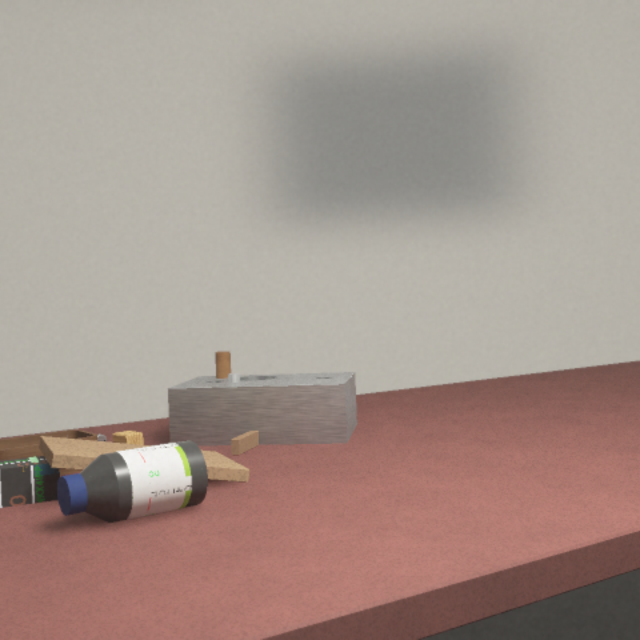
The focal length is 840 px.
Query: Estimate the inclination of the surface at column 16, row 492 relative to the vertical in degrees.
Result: 0
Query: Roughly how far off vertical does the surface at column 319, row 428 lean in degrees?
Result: 0
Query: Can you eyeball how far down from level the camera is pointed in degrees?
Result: 2
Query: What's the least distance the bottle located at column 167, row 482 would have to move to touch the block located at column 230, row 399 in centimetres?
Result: 24.7
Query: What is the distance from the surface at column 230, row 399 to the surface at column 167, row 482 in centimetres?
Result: 31.3
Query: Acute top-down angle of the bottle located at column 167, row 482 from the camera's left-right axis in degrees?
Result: 36
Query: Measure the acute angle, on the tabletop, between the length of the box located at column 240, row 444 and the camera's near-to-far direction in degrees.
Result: 18
